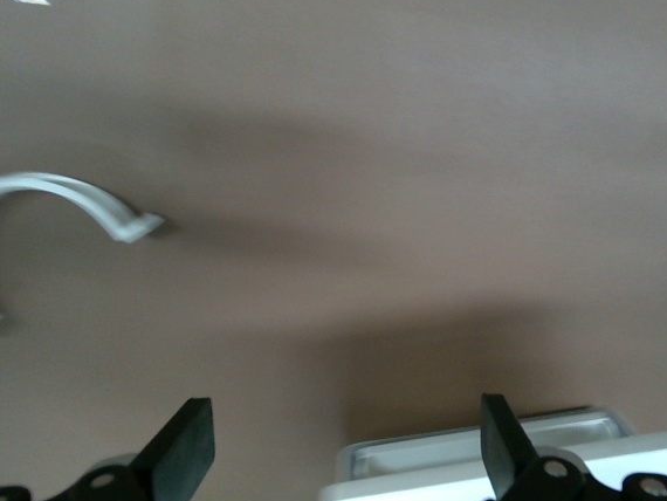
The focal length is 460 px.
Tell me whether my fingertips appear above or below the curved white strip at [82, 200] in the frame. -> Below
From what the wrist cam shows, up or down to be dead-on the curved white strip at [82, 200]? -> Up
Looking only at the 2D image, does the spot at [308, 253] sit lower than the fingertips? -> No
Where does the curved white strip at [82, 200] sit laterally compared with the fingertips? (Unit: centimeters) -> Left by 22.0 centimetres
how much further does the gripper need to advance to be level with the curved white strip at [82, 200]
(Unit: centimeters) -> 19.3 centimetres
